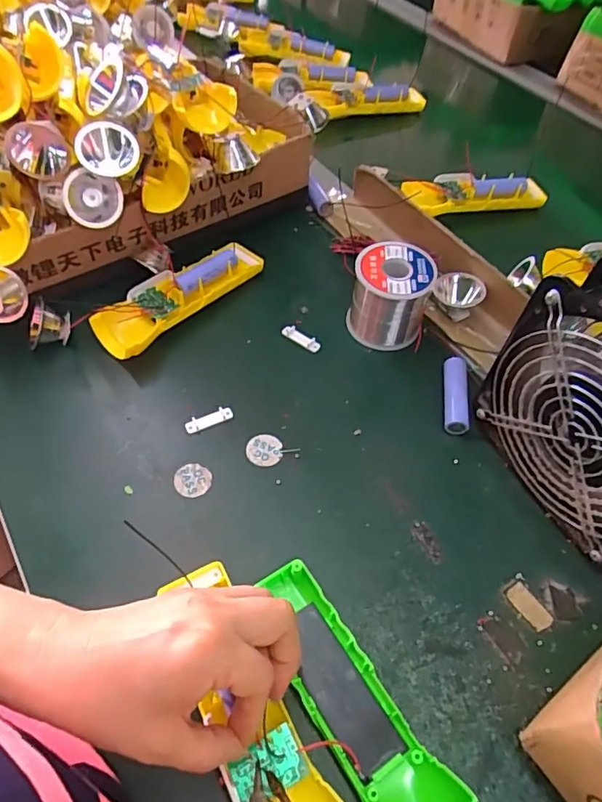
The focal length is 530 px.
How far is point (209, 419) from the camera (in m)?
0.410
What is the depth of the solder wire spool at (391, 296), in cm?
45.6
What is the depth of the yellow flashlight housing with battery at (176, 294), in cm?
47.4
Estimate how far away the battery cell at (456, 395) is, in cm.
42.7
